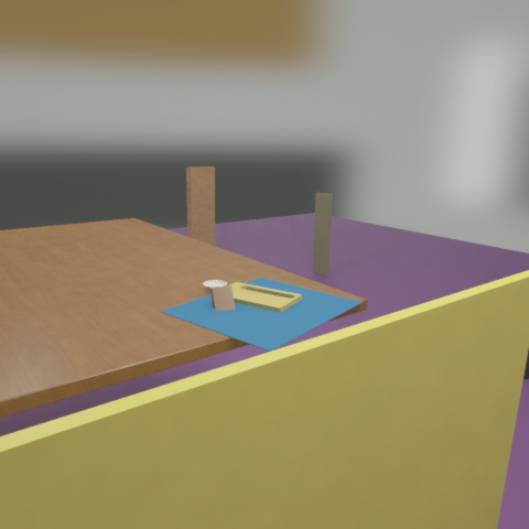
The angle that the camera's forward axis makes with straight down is 75°.
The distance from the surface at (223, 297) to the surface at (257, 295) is 9.4 cm.
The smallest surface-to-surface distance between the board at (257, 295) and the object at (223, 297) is 0.9 cm.
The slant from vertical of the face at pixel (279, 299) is 87°.
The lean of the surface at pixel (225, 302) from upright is 42°.
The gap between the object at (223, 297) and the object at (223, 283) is 9.7 cm.
